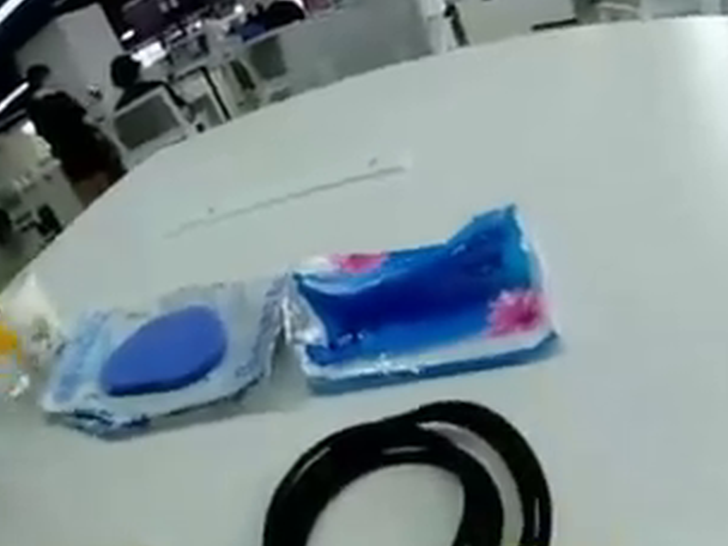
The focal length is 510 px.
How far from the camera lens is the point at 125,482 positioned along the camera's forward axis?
23.8 centimetres

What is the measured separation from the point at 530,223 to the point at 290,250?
18.9 centimetres

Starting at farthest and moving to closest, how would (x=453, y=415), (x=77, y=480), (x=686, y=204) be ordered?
(x=686, y=204)
(x=77, y=480)
(x=453, y=415)

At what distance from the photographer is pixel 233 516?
19.9cm

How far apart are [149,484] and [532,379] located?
0.201 metres

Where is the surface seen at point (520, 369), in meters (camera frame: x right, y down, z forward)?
(0.072, 0.042, 0.218)

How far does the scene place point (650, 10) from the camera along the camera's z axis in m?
1.989

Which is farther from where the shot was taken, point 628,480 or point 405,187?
point 405,187

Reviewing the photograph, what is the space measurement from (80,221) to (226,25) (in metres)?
3.072

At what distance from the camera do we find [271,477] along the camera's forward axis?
213 mm

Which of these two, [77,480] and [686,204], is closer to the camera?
[77,480]

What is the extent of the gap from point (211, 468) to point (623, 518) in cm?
19.0

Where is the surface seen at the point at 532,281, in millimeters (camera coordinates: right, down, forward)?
(87, 3, 250)

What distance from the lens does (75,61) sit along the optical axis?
467.5 cm

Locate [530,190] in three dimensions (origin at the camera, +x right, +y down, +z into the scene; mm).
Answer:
(122, -63, 352)

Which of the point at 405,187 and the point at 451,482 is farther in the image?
the point at 405,187

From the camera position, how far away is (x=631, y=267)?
0.814ft

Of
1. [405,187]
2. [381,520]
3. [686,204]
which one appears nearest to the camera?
[381,520]

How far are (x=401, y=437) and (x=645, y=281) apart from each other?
153mm

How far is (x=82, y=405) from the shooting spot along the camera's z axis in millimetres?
304

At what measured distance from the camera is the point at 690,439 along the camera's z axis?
156 mm

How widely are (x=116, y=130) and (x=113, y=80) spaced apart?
1.067 feet

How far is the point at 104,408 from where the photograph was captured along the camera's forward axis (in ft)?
0.975
